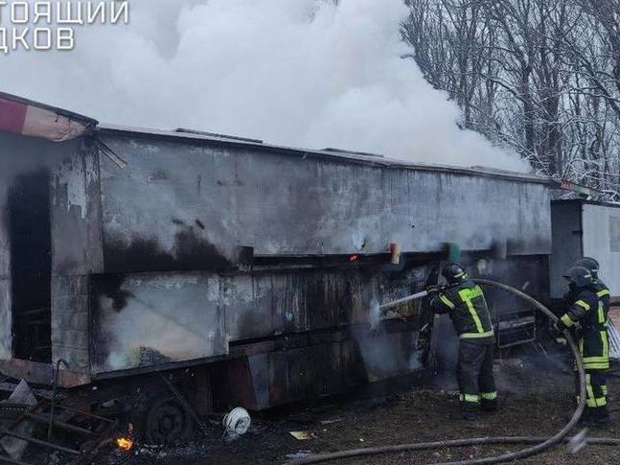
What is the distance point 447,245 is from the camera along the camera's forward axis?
869cm

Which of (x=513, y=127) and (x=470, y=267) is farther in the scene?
(x=513, y=127)

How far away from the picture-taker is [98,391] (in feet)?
18.4

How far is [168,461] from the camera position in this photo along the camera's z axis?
560 centimetres

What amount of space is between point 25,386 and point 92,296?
1.34 m

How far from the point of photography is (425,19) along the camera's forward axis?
2238 cm

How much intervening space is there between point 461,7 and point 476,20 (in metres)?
0.70

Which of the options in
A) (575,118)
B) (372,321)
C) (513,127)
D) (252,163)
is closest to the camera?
(252,163)

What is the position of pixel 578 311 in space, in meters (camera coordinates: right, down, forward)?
(2.85, 0.84, 6.64)

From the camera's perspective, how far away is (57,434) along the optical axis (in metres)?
5.67

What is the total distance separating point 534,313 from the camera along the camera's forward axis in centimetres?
1071

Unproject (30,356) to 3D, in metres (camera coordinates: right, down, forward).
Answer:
(-3.00, 1.33, 6.72)

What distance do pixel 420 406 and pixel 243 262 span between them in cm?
293

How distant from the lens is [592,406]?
6.60 m

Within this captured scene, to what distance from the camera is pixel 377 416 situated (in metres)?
7.16

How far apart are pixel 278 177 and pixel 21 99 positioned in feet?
8.87

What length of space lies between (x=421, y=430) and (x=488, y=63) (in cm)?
1809

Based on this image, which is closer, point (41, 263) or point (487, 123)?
point (41, 263)

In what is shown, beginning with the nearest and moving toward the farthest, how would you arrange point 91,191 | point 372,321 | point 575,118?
point 91,191, point 372,321, point 575,118

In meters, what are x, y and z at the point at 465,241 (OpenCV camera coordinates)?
(2.24, 0.12, 9.01)

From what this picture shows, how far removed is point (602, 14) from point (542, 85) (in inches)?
100

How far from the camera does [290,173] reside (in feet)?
22.6

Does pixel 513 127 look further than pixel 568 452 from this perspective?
Yes
